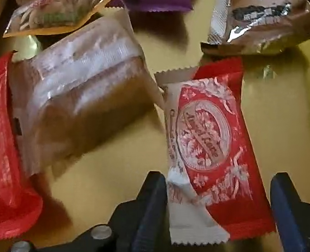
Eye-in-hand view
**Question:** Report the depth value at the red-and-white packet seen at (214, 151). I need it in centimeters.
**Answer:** It's 12.6 centimeters away.

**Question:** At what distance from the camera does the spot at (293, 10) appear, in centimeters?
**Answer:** Around 13.5 centimeters.

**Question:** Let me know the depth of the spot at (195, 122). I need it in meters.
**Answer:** Close to 0.132 meters.

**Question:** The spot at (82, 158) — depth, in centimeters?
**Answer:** Maybe 14.9 centimeters.

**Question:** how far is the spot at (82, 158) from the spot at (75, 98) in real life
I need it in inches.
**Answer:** I get 1.3 inches.

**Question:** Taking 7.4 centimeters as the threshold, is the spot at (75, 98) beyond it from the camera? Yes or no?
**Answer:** Yes

